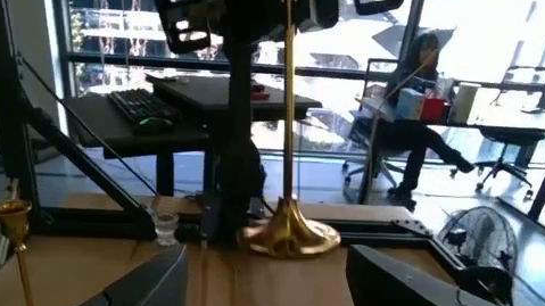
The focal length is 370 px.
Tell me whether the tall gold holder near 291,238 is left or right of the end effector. Right.
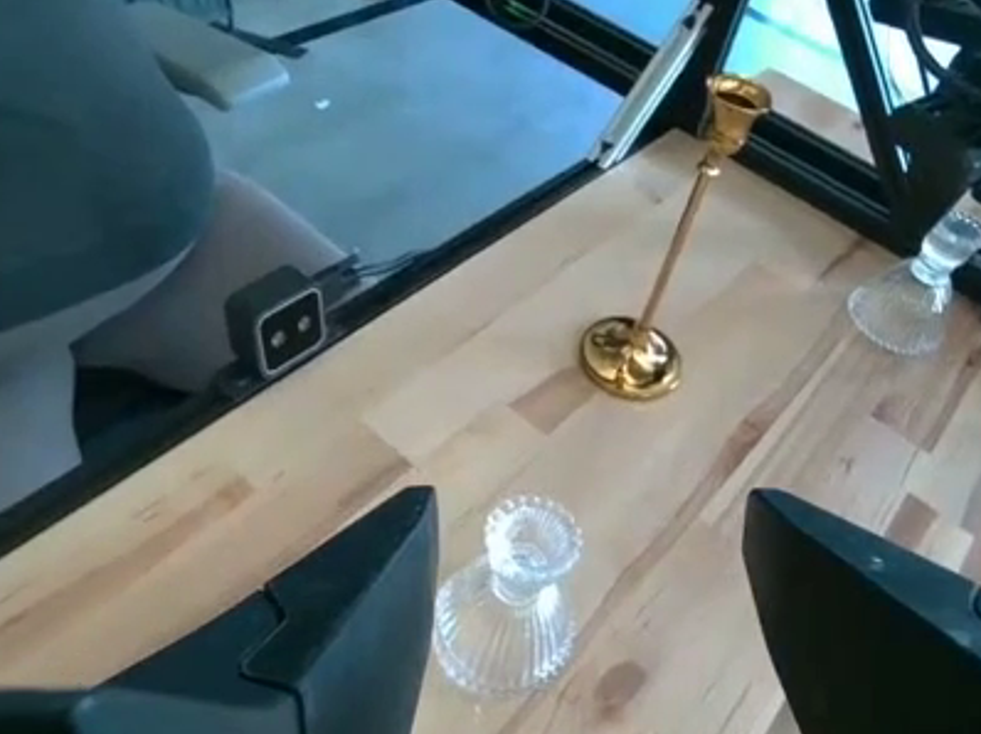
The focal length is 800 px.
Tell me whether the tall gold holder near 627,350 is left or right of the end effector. Right.
